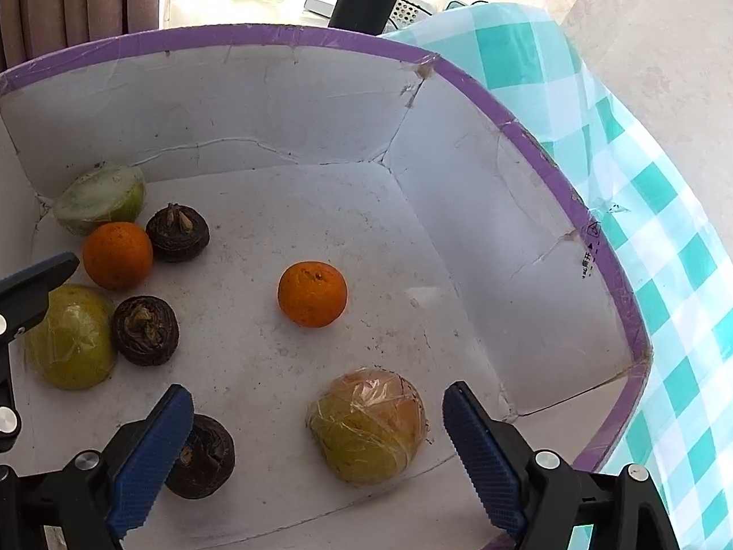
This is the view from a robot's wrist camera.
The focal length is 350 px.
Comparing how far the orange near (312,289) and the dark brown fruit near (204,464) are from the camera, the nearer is the dark brown fruit.
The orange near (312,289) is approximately 3.8 cm in width.
